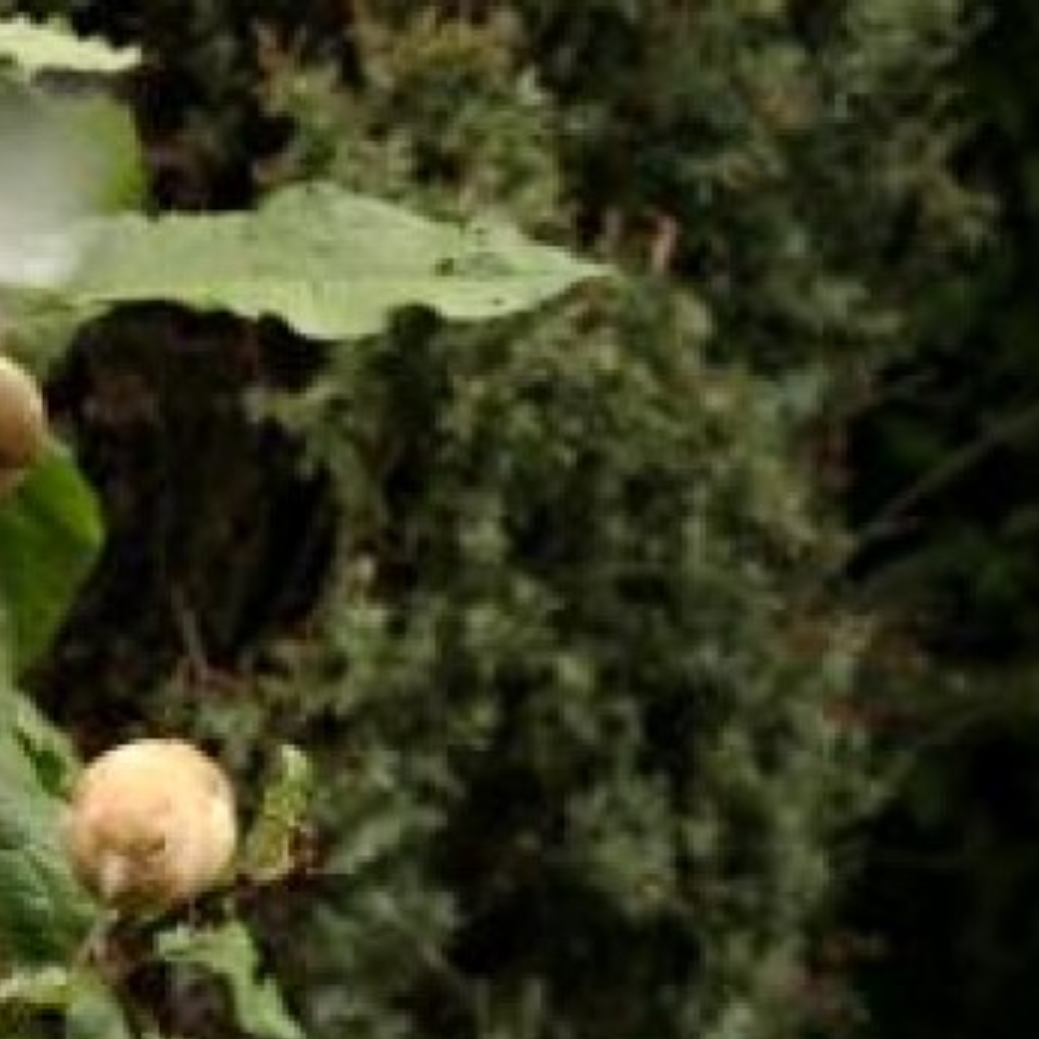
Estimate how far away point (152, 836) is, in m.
1.455
